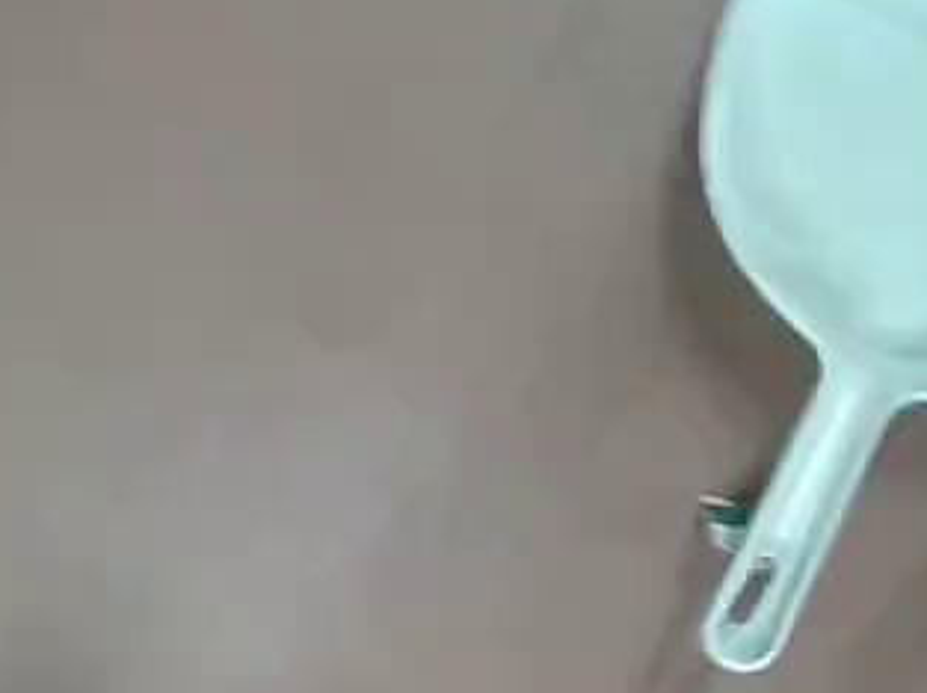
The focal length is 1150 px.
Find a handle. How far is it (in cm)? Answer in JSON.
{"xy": [836, 439], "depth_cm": 46.1}
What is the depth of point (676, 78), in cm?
49.6
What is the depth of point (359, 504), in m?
0.53
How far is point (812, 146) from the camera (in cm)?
48.9
